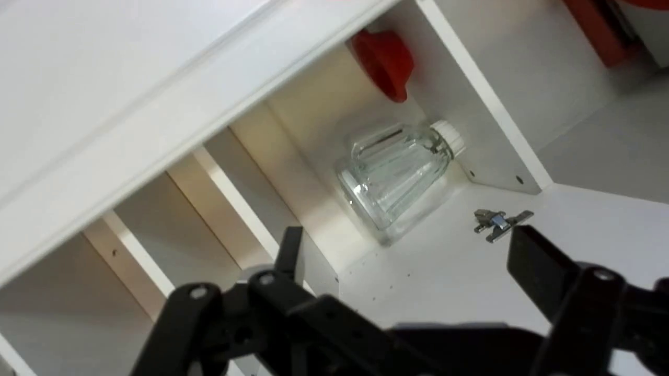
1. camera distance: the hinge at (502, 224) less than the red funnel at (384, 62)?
yes
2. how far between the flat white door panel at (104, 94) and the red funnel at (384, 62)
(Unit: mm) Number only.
392
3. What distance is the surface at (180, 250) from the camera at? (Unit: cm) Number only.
63.8
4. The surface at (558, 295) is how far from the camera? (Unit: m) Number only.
0.126
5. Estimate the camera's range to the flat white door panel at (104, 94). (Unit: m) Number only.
0.472
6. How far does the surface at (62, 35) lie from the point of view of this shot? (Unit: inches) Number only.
18.1
